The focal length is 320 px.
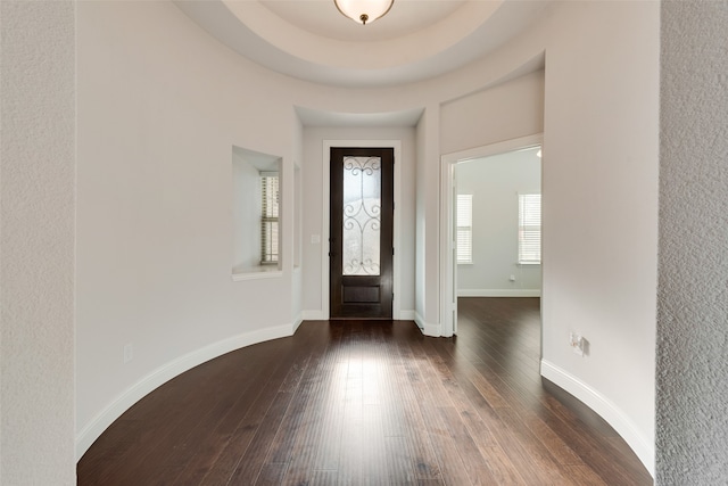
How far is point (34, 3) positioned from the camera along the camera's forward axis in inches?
27.1

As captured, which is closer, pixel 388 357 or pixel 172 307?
pixel 172 307

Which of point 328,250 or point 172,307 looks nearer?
point 172,307

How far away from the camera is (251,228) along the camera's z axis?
417 cm

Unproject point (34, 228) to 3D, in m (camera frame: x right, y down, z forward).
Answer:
(-0.71, -0.03, 0.70)

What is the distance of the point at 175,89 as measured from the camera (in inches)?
103

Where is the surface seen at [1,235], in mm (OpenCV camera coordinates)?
(-721, -16, 646)

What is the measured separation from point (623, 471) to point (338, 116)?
158 inches

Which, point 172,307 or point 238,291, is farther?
point 238,291

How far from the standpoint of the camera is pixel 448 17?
3.12 meters

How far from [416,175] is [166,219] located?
302 centimetres

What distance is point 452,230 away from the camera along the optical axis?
149 inches

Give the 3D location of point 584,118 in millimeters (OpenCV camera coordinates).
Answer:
(1534, -864, 2262)

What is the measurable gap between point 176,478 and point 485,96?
152 inches

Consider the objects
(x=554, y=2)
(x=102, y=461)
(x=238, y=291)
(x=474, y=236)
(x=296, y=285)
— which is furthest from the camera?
(x=474, y=236)

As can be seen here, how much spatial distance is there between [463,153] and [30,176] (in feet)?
11.5

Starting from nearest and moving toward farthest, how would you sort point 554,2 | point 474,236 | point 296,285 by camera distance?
point 554,2 < point 296,285 < point 474,236

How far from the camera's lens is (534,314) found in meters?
5.09

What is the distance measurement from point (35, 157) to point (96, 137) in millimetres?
1527

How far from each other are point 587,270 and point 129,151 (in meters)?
3.21

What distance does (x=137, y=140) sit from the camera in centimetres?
223

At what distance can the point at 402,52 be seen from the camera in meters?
3.46

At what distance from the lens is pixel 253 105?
340cm
